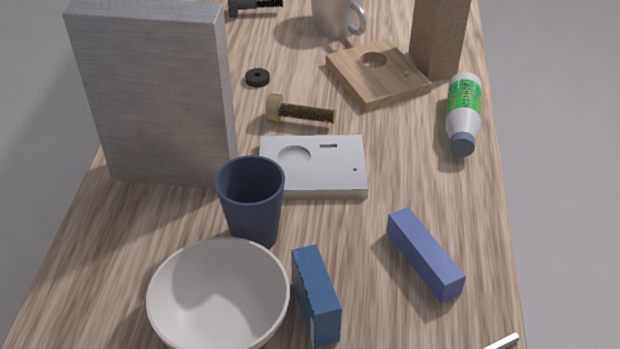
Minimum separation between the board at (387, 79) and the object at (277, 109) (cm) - 4.5 cm
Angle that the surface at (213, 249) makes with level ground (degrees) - 72 degrees
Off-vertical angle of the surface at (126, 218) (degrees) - 90 degrees
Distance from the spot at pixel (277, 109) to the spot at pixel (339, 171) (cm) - 12.7 cm
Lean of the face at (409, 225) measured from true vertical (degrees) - 90 degrees
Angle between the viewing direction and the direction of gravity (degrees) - 45 degrees
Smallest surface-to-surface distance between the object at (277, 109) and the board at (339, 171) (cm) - 2.2 cm
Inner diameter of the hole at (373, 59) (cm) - 3.9 cm
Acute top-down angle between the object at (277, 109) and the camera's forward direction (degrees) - 78 degrees
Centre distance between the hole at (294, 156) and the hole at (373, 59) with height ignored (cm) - 22.6 cm
